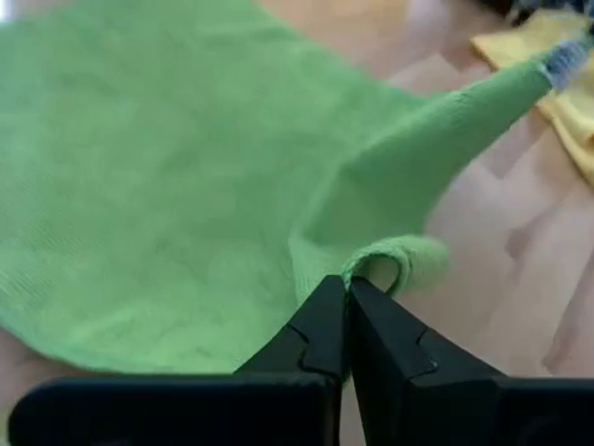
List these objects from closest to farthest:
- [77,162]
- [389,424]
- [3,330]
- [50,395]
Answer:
[50,395]
[389,424]
[3,330]
[77,162]

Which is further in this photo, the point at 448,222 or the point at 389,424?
the point at 448,222

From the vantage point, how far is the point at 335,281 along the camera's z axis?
0.099 m

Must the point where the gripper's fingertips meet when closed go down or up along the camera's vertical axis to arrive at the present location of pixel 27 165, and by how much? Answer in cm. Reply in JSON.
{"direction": "up", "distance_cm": 5.0}

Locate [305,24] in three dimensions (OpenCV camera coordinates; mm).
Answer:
(8, -181, 365)

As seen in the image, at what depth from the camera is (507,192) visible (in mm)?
319

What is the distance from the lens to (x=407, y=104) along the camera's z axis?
0.341m

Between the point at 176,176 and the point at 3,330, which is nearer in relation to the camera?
the point at 3,330

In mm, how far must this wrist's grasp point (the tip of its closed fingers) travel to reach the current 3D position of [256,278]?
114

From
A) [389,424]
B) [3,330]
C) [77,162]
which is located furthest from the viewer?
[77,162]

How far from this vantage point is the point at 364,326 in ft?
0.265

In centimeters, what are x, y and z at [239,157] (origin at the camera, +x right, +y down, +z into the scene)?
(-3.6, -4.2, 25.9)

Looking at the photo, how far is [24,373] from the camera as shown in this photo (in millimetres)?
167

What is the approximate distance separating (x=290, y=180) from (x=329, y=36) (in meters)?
0.181

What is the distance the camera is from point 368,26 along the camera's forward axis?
39.5 cm

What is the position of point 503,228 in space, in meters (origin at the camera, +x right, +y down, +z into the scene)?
(0.156, 0.004, 0.294)

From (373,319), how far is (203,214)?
168 mm

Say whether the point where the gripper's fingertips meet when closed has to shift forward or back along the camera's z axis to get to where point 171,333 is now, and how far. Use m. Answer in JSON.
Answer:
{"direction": "forward", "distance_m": 0.081}

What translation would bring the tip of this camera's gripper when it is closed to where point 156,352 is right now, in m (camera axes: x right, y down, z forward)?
(-0.079, 0.038, 0.074)

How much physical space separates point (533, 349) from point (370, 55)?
279 mm

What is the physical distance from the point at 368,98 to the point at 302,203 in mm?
134

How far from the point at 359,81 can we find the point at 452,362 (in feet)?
1.035

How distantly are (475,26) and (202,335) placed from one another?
0.485m

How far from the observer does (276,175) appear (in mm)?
260

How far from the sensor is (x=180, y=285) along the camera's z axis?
0.205m

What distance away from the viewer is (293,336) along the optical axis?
71 millimetres
